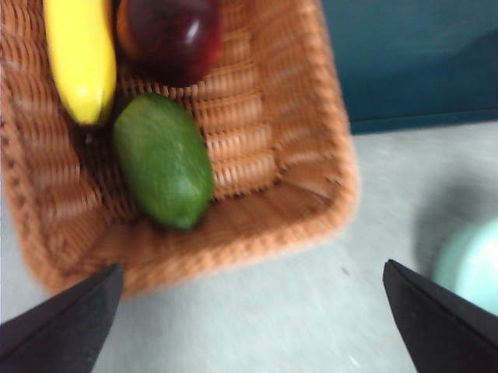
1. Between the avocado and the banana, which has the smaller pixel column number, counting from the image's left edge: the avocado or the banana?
the banana
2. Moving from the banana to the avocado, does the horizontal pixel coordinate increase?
yes
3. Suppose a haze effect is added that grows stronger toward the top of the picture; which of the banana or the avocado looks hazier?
the banana
